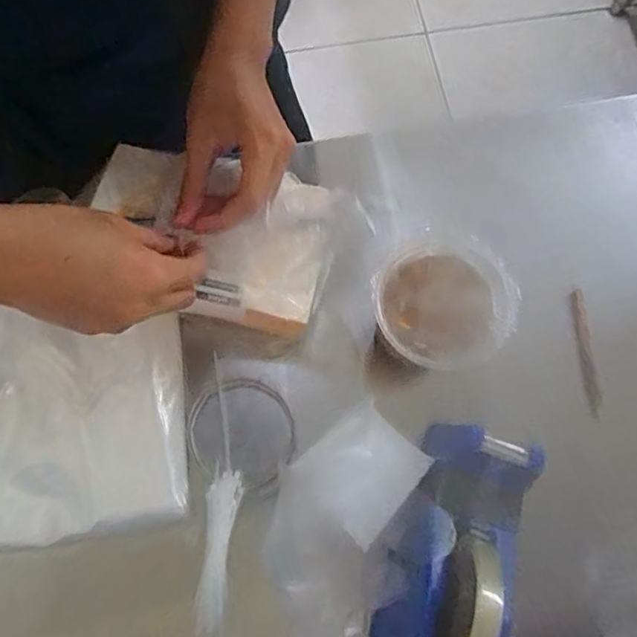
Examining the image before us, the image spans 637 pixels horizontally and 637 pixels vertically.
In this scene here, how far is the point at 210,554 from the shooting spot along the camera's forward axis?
402mm

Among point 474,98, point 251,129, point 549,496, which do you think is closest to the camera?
point 251,129

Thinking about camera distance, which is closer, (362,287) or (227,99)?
(227,99)

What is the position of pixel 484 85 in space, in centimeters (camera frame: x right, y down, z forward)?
(44.4, -62.5, 154.0)

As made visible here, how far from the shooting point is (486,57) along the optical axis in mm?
1578

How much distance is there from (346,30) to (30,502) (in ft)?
5.070

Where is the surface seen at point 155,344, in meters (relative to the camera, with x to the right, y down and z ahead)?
(-0.126, 0.020, 0.435)

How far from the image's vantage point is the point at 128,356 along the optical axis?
16.86 inches

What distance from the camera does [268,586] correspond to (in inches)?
15.66

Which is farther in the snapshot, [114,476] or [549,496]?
[549,496]

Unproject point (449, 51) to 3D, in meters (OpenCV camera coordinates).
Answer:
(0.359, -0.737, 1.575)

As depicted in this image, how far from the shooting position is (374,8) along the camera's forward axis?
1.589 m

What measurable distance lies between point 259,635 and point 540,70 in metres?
1.602

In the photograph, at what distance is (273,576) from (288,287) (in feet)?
0.651

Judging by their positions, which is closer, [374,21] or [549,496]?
[549,496]

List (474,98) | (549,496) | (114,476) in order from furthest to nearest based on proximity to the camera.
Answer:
(474,98) → (549,496) → (114,476)

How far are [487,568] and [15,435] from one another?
324 millimetres

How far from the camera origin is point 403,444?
0.431 m

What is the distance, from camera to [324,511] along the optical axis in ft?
1.360

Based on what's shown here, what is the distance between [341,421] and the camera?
0.448 m

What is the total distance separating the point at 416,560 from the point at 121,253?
0.860ft

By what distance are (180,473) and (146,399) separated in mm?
59

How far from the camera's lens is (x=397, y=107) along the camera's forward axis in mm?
1562
